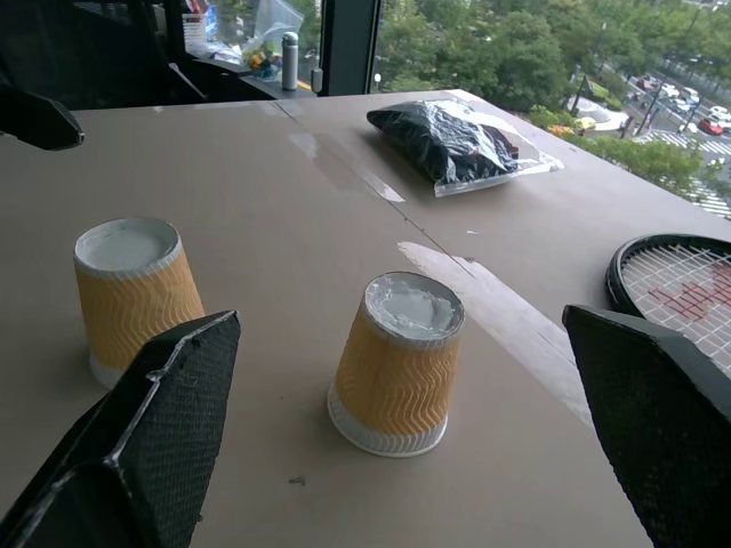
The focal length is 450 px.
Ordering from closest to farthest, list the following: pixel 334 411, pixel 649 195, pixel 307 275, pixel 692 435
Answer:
pixel 692 435 < pixel 334 411 < pixel 307 275 < pixel 649 195

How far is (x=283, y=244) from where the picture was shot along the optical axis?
1.295 feet

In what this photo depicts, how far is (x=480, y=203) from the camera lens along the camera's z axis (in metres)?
0.500

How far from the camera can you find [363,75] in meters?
1.323

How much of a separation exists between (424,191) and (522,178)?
0.488ft

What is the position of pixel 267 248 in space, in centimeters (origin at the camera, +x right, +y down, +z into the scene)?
(-7.8, -2.4, 38.9)

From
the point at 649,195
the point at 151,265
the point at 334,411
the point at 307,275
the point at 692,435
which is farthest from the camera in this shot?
the point at 649,195

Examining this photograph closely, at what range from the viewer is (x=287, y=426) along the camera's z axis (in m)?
0.257

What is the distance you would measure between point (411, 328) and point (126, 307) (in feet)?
0.486

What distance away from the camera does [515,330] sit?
0.343m

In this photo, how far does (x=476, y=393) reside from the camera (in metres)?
0.292

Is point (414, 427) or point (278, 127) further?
point (278, 127)

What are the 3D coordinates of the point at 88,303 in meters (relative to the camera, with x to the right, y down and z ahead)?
(-0.144, 0.015, 0.239)

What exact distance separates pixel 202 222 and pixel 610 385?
382 millimetres

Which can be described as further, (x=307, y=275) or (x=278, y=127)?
(x=278, y=127)

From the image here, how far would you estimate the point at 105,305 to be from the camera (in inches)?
9.21

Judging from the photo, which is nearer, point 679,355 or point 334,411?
point 679,355

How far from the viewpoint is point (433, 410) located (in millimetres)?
239

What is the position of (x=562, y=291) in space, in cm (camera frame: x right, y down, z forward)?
(17.7, 1.4, 38.6)

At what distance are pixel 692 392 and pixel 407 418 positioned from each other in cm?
18.2

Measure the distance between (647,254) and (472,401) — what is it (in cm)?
27.1

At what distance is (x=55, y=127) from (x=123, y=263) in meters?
0.085

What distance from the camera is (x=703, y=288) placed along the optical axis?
394 mm
